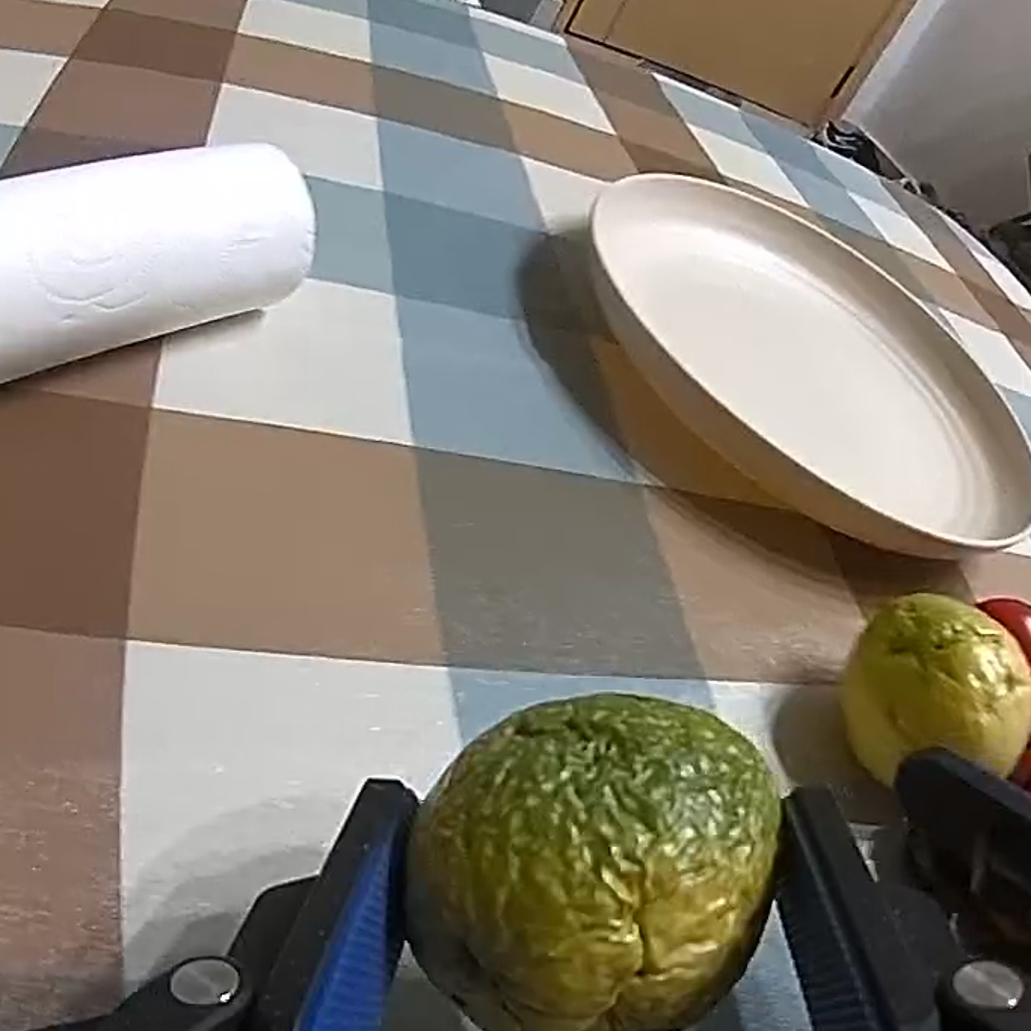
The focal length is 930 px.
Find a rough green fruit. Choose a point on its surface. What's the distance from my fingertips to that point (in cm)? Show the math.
Where the fingertips would meet: pixel (592, 805), depth ~ 13.1 cm
Rough green fruit: pixel (590, 852), depth ~ 9.7 cm
Forward = object depth - fingertip depth = 9.7 - 13.1 = -3.4 cm
Right of the fingertips ~ 0.0 cm
Down from the fingertips ~ -0.4 cm
Straight-line distance = sqrt(forward**2 + right**2 + down**2) = sqrt((-3.4)**2 + 0.0**2 + (-0.4)**2) = 3.4 cm
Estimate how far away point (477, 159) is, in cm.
34.5
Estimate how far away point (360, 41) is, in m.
0.383
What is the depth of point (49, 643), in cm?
14.6
